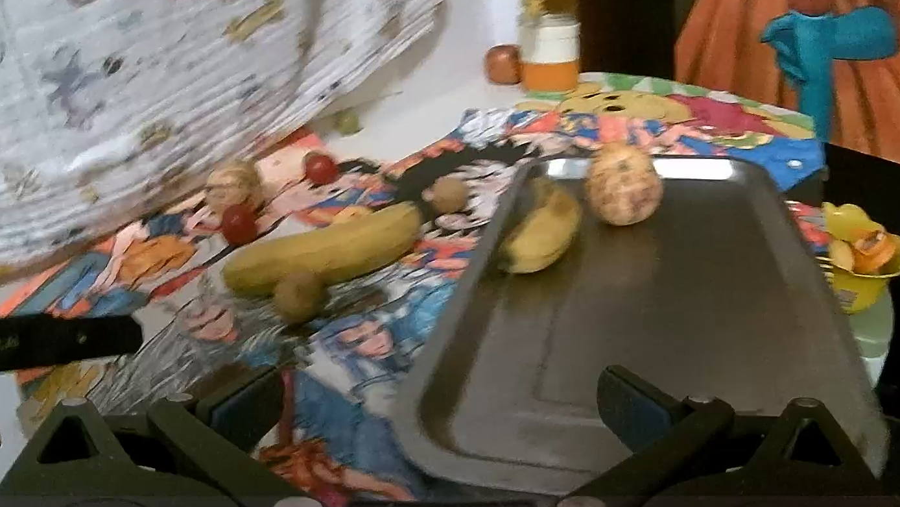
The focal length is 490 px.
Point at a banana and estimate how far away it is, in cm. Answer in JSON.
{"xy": [343, 252], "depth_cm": 27.3}
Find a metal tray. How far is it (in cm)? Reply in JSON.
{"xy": [710, 298], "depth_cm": 22.8}
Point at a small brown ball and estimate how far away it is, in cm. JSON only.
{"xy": [299, 296], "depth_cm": 25.0}
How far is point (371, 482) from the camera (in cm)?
17.0
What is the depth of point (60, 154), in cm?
29.6
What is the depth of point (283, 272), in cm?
26.7
